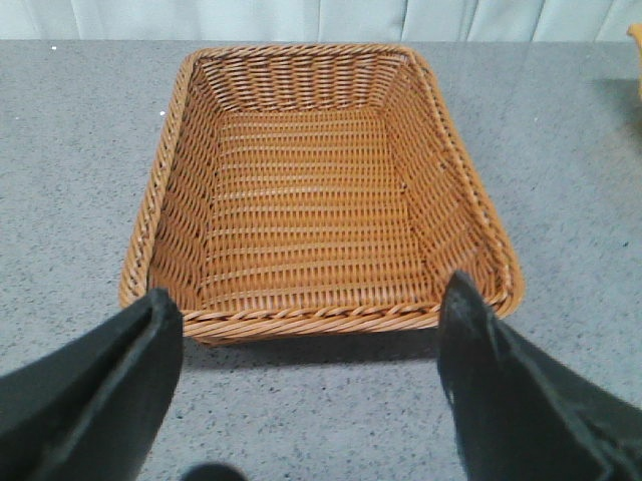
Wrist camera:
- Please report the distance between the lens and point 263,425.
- around 29.9 centimetres
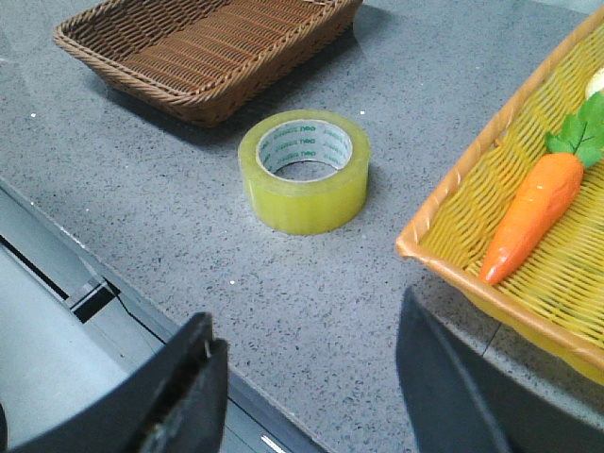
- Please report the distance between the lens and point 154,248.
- around 39.1 centimetres
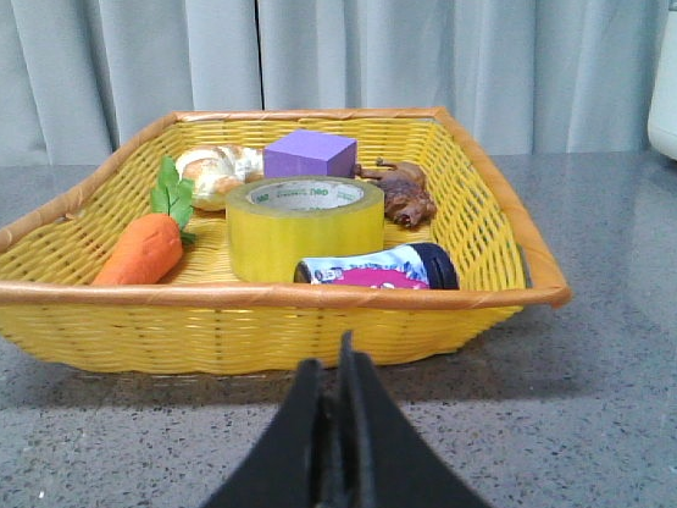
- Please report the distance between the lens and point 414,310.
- around 26.3 centimetres
